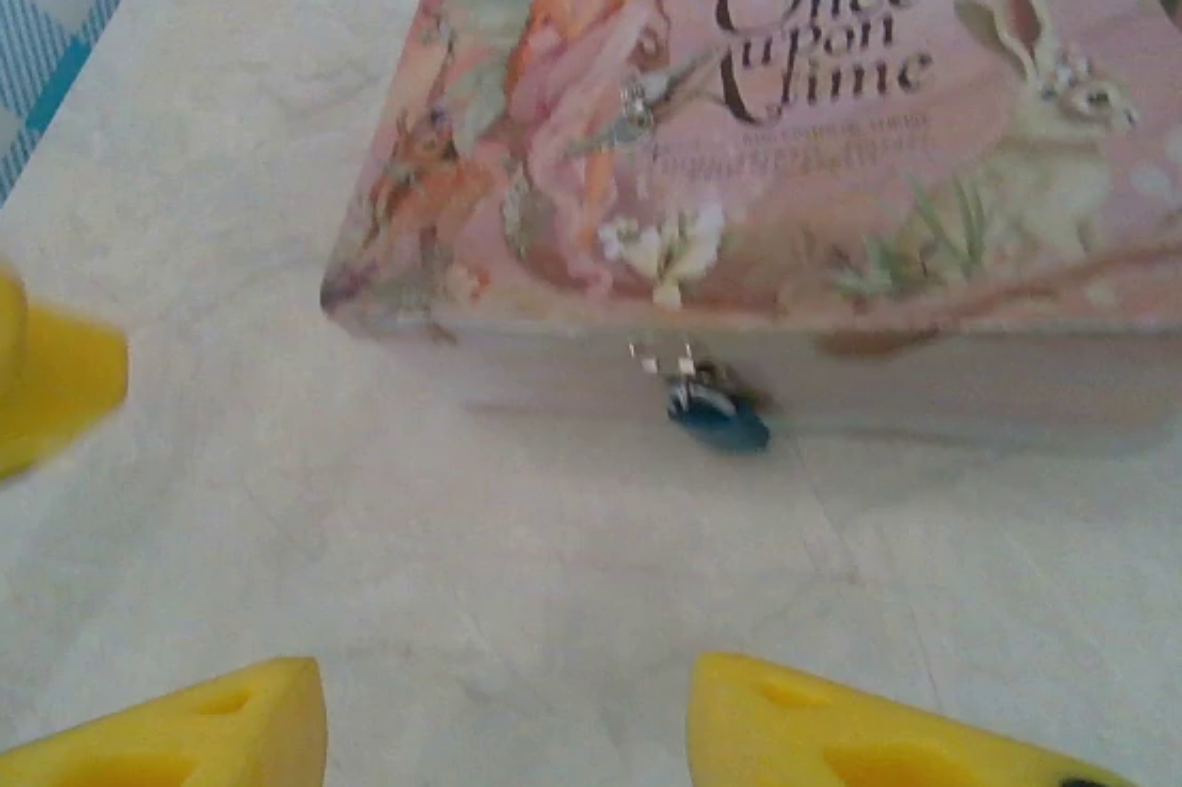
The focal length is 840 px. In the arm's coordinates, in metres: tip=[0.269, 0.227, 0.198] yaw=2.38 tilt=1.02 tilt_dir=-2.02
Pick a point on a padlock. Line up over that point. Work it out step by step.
Padlock: pixel (724, 419)
Going straight down, the gripper lands at: (792, 772)
Offset right in the picture ≈ 0.003 m
Offset up in the picture ≈ 0.095 m
Picture right, in the arm's axes = (cos(yaw), sin(yaw)) = (cos(2.38), sin(2.38)) = (-0.724, 0.690)
Picture up, in the arm's axes = (-sin(yaw), cos(yaw)) = (-0.690, -0.724)
Move = offset right × picture right + offset up × picture up = 0.003 × (-0.724, 0.690) + 0.095 × (-0.690, -0.724) = (-0.068, -0.067) m
New position = tip + move = (0.269, 0.227) + (-0.068, -0.067) = (0.201, 0.160) m
Length of the move = √((-0.068)² + (-0.067)²) = 0.095 m
Lined up to begin with (within 0.02 m)? 0.095 ≥ 0.02, so no
